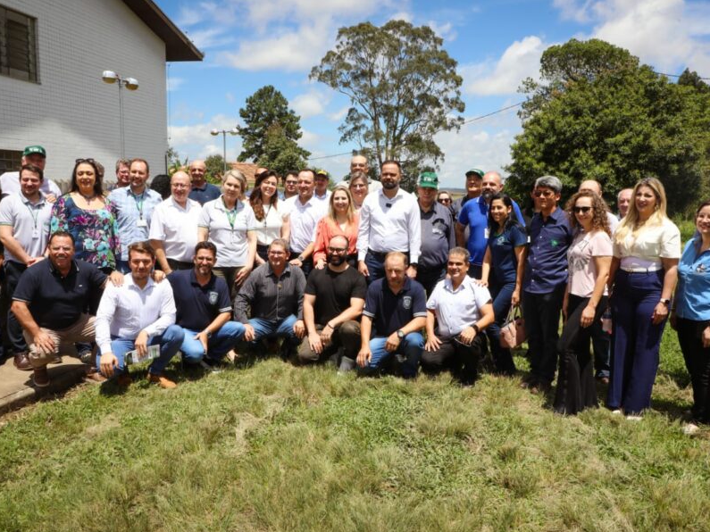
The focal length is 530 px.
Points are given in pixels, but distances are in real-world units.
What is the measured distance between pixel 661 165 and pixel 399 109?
61.0 ft

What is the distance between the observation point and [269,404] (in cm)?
466

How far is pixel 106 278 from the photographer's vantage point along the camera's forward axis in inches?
215

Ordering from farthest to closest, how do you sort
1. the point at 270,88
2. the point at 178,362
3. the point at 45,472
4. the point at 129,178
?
the point at 270,88
the point at 129,178
the point at 178,362
the point at 45,472

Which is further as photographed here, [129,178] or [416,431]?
[129,178]

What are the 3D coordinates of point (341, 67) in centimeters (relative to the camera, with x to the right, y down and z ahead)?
(-91, -1412, 3801)

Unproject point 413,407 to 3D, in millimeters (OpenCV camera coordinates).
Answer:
(511, 1241, 4606)

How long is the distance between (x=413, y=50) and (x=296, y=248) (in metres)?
34.2

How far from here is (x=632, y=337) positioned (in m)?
4.36

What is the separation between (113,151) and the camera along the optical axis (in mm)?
14841

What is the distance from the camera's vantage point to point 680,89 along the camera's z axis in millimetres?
27882

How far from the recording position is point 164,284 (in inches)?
214

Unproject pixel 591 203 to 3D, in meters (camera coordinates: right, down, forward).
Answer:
(2.02, -0.54, 4.43)

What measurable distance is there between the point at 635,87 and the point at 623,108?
3947 mm

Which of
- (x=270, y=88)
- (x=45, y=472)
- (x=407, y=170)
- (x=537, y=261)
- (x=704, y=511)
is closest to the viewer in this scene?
(x=704, y=511)

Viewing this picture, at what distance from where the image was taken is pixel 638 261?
422cm

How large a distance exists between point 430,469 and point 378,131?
36.9 metres

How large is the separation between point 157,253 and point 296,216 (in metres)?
1.72

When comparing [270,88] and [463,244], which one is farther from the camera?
[270,88]

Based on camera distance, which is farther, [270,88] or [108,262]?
[270,88]

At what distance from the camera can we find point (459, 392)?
16.1ft

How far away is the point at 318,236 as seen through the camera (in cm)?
618

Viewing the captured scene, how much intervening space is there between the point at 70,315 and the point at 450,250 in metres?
3.80
